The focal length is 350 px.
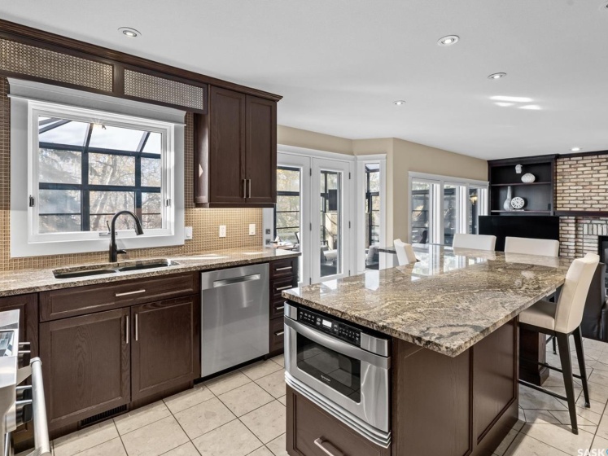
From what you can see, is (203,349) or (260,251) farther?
(260,251)

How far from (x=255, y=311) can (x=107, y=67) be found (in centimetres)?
214

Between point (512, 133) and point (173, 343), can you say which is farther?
point (512, 133)

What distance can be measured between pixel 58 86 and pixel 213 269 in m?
1.62

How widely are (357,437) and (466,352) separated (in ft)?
2.19

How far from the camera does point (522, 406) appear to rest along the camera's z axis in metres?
2.44

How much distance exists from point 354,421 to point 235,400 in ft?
4.44

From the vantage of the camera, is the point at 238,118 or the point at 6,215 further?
the point at 238,118

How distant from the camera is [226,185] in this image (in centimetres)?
304

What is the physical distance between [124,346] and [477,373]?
2.12 meters

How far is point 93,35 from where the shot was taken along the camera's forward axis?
213 centimetres

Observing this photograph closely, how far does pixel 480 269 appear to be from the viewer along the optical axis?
258 cm

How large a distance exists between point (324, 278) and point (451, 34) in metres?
3.31

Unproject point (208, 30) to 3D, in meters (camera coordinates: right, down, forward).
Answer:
(-0.57, -1.19, 2.08)

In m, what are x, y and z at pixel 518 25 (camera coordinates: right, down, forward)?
(1.23, -1.16, 2.01)

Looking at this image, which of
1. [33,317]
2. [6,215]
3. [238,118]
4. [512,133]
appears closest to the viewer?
[33,317]

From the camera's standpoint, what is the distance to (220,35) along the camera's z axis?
2135 millimetres

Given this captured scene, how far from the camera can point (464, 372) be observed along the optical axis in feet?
5.51

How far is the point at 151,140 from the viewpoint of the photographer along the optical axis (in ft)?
9.71

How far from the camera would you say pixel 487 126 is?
443 cm

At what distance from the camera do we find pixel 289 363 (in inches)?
70.1

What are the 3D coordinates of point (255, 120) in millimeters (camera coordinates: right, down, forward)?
(-450, -983, 3183)

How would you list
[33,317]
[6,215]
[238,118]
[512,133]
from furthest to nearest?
[512,133]
[238,118]
[6,215]
[33,317]
